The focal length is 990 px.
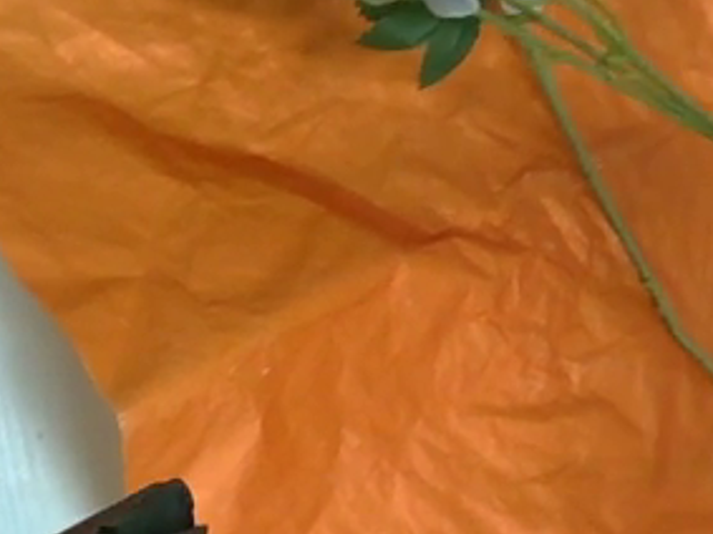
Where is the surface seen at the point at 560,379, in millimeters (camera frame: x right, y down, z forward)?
(94, 53, 457)

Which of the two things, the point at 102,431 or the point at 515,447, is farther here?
the point at 515,447

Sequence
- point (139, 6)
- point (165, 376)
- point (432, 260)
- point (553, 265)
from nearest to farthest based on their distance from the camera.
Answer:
point (165, 376)
point (139, 6)
point (432, 260)
point (553, 265)

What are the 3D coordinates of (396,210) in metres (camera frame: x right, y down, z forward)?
(0.016, -0.021, 0.404)

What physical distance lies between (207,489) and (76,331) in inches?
3.03

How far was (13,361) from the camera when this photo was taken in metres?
0.329

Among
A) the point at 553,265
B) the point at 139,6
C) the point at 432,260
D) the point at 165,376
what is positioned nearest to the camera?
the point at 165,376

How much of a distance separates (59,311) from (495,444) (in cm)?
20.3

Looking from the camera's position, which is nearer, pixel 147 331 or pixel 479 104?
pixel 147 331

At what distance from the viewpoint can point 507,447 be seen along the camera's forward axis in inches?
17.14

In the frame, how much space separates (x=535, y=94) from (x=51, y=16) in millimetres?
213

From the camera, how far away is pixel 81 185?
1.070ft

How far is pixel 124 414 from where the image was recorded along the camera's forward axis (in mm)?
299

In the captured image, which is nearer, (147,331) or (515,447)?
(147,331)

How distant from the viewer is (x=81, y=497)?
1.106 ft

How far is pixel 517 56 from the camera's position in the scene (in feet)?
1.481

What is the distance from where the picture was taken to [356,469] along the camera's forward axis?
0.386m

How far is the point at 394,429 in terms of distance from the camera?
397 mm

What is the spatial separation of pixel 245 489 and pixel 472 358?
0.116 m

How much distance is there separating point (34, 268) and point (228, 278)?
6.1 cm

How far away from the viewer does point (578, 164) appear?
1.548 ft

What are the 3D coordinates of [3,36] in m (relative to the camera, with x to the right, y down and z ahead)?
(-0.107, -0.069, 0.328)

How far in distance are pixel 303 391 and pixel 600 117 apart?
212mm
